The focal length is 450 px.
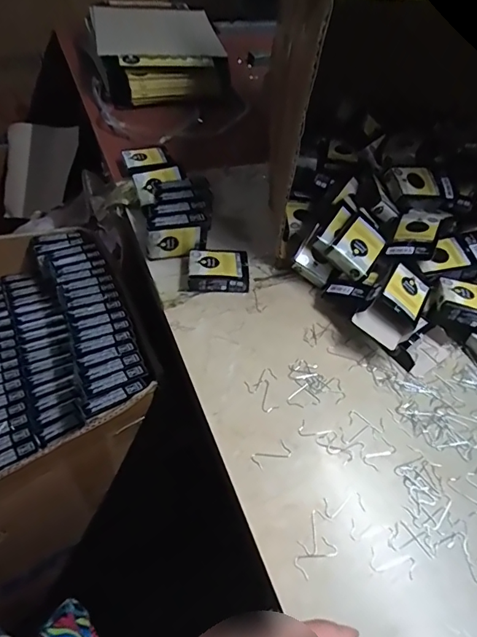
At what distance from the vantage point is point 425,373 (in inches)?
18.86

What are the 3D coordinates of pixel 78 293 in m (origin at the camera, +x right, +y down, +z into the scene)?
(-0.221, -0.035, 0.618)

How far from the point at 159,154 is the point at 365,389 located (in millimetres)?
483

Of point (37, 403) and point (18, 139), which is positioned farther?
point (18, 139)

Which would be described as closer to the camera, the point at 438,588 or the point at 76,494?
the point at 438,588

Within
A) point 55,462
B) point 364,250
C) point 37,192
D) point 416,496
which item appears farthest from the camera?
point 37,192

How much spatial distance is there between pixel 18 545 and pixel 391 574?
1.359 feet

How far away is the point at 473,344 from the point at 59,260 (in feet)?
1.863

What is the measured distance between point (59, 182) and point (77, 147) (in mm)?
96

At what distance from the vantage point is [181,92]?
83.2 centimetres

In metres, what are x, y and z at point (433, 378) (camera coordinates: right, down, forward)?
(0.209, 0.064, 0.476)

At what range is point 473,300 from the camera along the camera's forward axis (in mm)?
489

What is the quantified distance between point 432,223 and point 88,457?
1.584ft

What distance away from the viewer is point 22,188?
1183 mm

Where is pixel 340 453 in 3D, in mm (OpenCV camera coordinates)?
(94, 125, 412)

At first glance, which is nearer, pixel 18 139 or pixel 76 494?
pixel 76 494

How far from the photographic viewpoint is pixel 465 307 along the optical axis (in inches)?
18.91

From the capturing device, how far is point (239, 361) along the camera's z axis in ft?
1.548

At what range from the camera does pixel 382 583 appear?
343mm

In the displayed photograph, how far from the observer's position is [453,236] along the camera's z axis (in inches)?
21.80

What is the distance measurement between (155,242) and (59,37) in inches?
31.24

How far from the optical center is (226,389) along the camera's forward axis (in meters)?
0.448

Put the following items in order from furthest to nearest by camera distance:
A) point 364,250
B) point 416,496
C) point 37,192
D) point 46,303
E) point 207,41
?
point 37,192, point 207,41, point 46,303, point 364,250, point 416,496
